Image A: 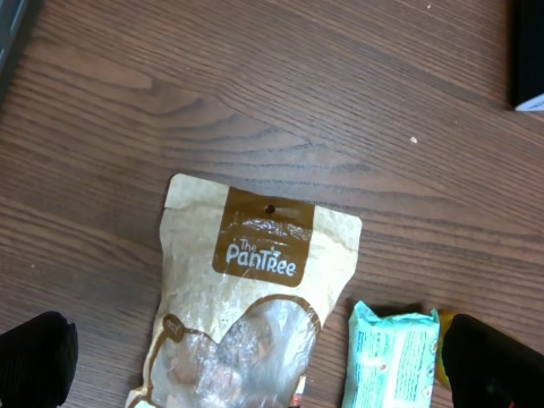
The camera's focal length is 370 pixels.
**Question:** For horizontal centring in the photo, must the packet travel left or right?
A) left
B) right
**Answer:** A

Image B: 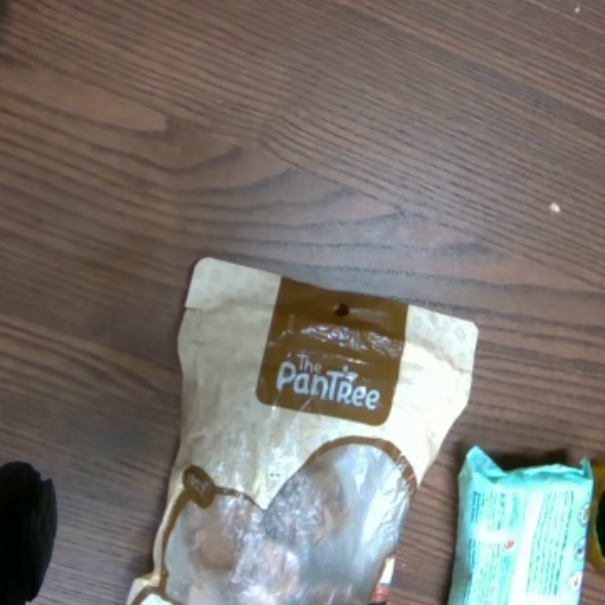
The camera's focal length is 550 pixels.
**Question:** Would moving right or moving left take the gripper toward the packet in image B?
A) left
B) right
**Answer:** B

